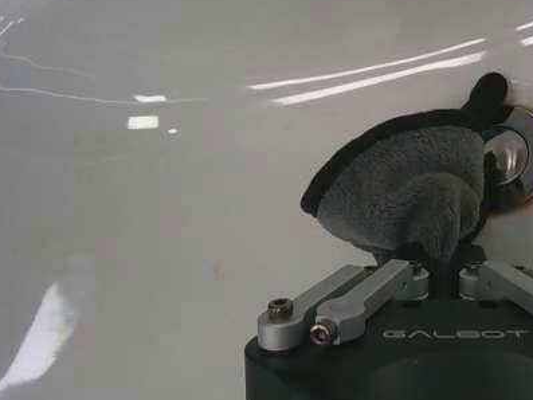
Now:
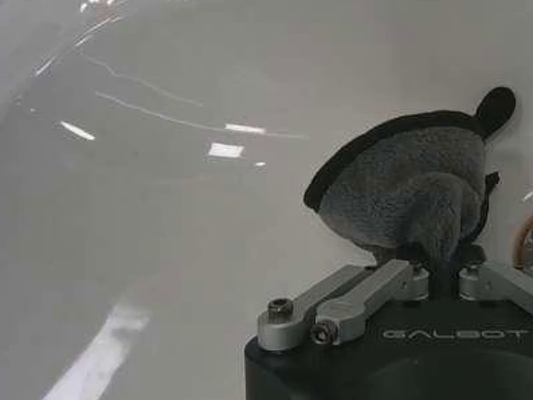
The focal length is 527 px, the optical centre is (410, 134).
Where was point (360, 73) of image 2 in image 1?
[263, 27]
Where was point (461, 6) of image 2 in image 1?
out of view
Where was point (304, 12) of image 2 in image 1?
out of view
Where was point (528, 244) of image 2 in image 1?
hidden
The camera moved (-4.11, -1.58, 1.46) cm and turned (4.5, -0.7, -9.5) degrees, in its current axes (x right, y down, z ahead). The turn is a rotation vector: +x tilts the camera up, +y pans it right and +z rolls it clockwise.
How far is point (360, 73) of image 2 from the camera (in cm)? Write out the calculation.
Match in image 1: (263, 27)
Lens distortion: small
Corrected for the turn = (263, 27) rotated by (-4.5, 0.7, 9.5) degrees = (288, 48)
Parallax in x = 288 - 360 = -72 px
Pixels from centre = 288 - 410 = -122 px
Depth = (focal length * move right - pixels from centre * move ahead) / parallax = (527 * (-4.11) - (-122) * 1.46) / (-72) = (-2165.97 - (-178.12)) / (-72) = -1987.85 / (-72) = 27.6 cm
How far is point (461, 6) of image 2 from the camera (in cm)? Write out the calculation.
Match in image 1: out of view, so can't triangulate
Depth ~ 23.9 cm
